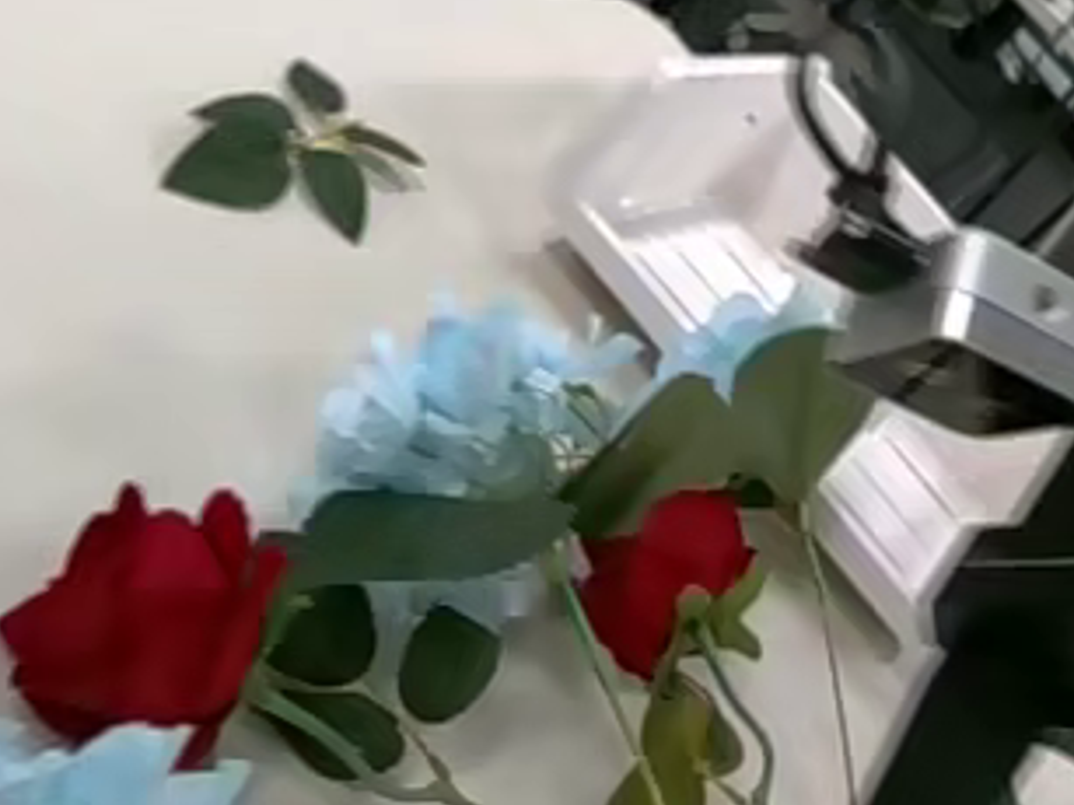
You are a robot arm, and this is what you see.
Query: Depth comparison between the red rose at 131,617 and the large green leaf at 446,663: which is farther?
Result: The large green leaf, it's more distant.
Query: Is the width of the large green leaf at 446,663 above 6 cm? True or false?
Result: False
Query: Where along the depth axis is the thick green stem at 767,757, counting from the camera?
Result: The camera is 61.1 cm from the thick green stem at 767,757.
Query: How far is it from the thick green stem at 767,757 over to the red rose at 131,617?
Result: I'd say 31.3 cm.
